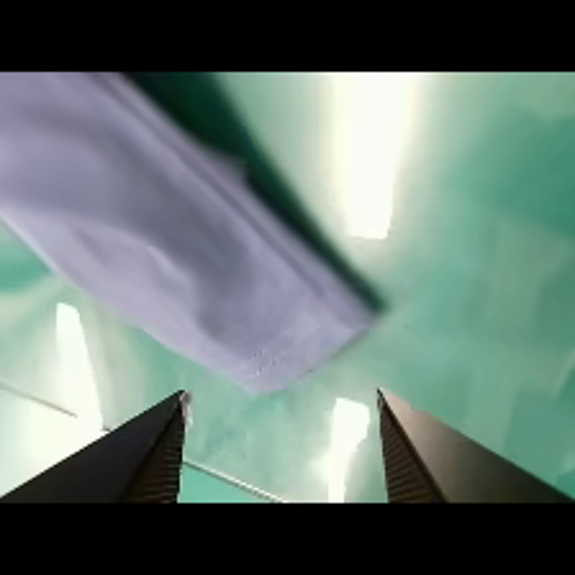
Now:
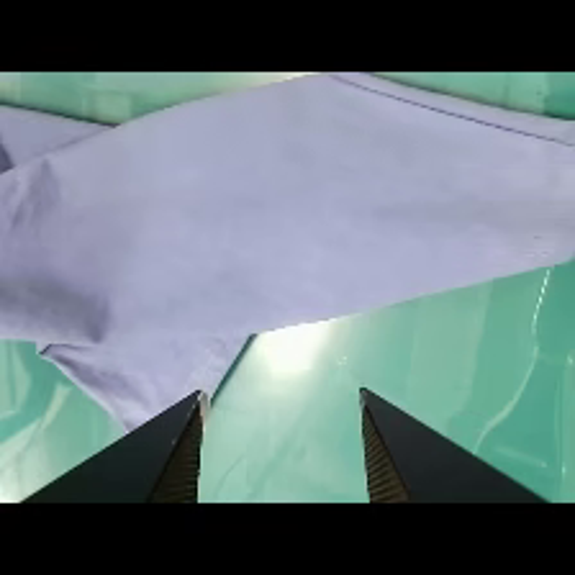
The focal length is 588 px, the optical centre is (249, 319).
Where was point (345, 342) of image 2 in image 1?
out of view
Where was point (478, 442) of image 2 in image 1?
out of view
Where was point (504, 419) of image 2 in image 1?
out of view
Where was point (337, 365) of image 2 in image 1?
out of view
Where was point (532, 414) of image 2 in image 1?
out of view
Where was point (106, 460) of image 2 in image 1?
on the gripper
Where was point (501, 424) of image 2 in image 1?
out of view
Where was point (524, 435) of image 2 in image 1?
out of view
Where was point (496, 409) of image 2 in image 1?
out of view
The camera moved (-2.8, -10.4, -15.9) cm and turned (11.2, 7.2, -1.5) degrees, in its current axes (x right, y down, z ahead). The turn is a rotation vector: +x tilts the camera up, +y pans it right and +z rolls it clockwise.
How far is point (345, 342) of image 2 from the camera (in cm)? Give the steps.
Same point in image 1: out of view, so can't triangulate
Depth: about 35.6 cm
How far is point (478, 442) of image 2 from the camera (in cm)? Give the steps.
Same point in image 1: out of view, so can't triangulate
Depth: about 34.2 cm
